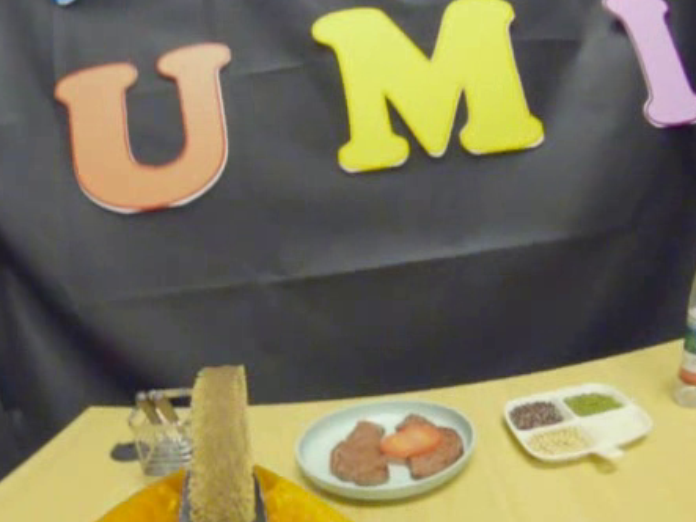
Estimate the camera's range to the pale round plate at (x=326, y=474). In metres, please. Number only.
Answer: 0.509
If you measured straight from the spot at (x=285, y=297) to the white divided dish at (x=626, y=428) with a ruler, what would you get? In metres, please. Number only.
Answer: 0.557
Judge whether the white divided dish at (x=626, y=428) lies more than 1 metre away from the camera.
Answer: Nope.
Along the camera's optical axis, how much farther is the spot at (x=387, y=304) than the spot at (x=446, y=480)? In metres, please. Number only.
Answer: 0.329
